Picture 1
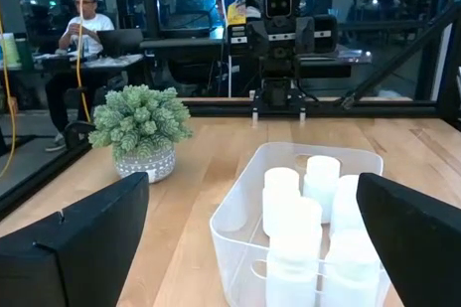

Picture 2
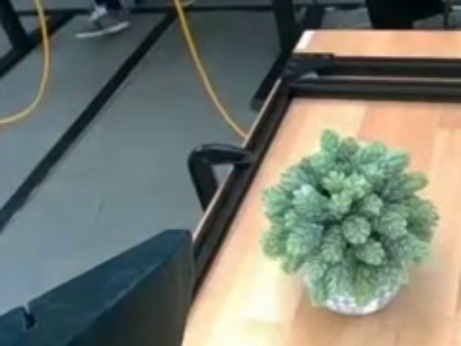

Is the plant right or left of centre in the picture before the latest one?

left

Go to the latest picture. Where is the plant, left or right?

right

